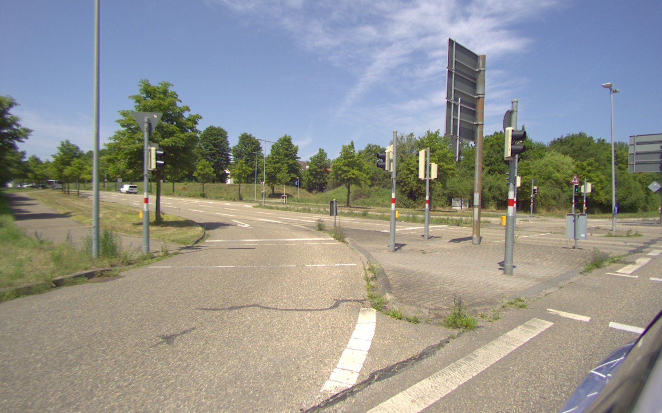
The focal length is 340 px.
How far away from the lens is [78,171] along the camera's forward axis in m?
45.8

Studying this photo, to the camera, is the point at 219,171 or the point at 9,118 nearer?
the point at 9,118

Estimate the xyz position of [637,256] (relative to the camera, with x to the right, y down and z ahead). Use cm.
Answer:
(859, 144, 946)

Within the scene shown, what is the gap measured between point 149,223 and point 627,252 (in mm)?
19578

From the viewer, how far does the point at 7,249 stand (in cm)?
910

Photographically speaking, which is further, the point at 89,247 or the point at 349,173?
the point at 349,173

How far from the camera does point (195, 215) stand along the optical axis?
26.2 metres

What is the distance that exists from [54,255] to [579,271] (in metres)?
11.6

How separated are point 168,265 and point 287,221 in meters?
14.3

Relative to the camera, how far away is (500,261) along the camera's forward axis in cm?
865

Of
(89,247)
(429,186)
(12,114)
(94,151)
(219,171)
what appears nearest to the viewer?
(94,151)

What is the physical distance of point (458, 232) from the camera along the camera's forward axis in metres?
16.3

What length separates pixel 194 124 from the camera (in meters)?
17.2

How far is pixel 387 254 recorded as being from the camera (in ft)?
31.9

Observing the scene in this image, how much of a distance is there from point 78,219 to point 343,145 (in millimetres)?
28781

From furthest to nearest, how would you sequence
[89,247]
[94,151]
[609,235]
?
[609,235] → [89,247] → [94,151]

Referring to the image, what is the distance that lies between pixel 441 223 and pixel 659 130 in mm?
18190

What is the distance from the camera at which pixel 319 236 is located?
1442 centimetres

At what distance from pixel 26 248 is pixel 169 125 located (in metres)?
7.96

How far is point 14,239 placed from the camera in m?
11.9

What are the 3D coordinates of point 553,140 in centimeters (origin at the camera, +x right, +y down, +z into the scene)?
(4602, -1202, 6941)

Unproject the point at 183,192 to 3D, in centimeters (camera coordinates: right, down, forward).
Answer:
(-3169, -222, 7579)

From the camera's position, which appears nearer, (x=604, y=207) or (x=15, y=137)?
(x=15, y=137)
